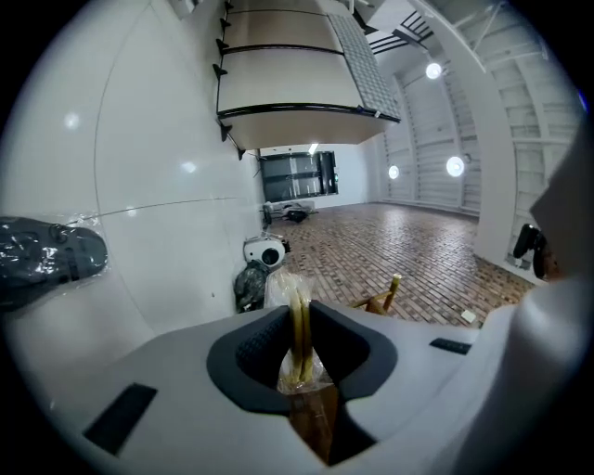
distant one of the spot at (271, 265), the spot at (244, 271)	The spot at (271, 265).
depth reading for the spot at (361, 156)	5.23 m.
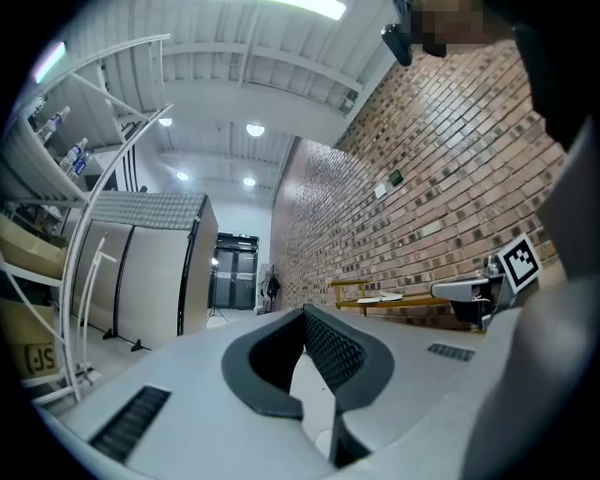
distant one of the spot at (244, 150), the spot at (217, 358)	The spot at (244, 150).
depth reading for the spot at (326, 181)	1.80 m.
